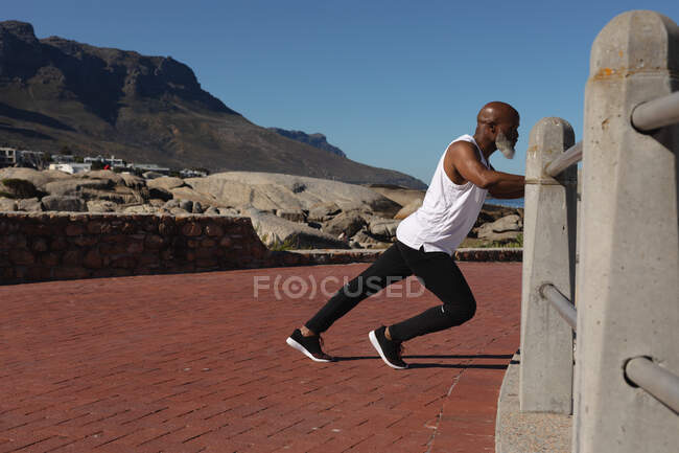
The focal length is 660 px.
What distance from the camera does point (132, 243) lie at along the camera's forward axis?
9844 millimetres

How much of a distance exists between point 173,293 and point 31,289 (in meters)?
1.87

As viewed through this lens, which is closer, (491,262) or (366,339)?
(366,339)

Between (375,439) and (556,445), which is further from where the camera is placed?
(375,439)

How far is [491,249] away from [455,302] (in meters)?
9.72

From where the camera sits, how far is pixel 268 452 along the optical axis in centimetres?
282

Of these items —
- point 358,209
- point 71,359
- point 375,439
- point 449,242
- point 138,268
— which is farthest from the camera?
point 358,209

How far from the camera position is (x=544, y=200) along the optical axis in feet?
8.77

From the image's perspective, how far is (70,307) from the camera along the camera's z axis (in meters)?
6.91

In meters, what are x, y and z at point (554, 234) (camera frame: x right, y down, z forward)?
(0.87, 0.03, 2.69)

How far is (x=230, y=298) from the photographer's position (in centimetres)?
762

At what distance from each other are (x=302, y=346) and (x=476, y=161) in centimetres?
183

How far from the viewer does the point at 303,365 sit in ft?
14.3

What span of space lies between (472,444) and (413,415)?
0.48 metres

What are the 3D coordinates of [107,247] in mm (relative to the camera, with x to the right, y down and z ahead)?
(-3392, 305, 9625)

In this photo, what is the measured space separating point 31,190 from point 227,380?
68.5ft

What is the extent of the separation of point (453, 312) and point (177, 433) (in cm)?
170

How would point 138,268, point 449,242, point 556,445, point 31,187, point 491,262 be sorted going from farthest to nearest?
point 31,187
point 491,262
point 138,268
point 449,242
point 556,445

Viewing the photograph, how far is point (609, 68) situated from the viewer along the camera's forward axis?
1288 mm

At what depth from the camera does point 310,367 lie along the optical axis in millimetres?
4320

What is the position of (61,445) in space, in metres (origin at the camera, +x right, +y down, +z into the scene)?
(-1.22, 0.96, 2.89)

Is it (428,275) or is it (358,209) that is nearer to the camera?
(428,275)

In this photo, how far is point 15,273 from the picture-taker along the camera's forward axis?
29.5ft
